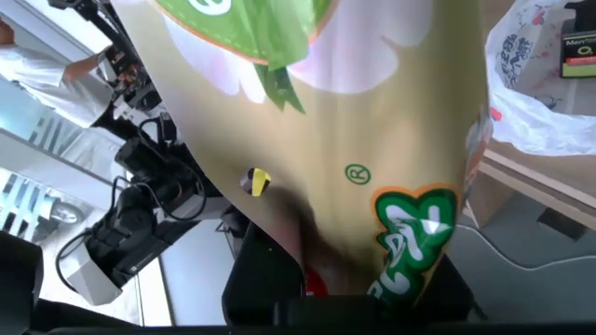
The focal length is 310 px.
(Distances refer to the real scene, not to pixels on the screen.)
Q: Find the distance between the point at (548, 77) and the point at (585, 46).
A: approximately 7.3 cm
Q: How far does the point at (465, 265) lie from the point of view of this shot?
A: approximately 106.9 cm
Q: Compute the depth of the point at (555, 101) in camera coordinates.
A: approximately 48.2 cm
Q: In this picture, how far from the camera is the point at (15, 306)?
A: approximately 19.4 cm
